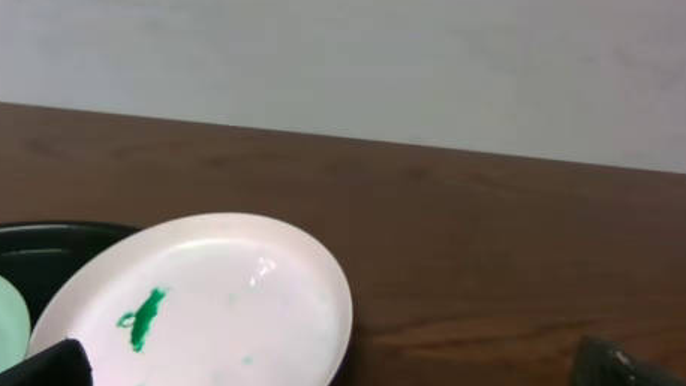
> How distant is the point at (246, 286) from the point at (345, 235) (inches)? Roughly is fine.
5 inches
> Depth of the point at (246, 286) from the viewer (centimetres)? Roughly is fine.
31 centimetres
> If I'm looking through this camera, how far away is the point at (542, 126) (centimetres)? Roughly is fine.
60 centimetres
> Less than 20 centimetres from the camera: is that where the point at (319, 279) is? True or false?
false
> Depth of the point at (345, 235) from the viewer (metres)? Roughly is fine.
0.43 metres
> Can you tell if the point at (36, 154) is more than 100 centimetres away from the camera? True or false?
false
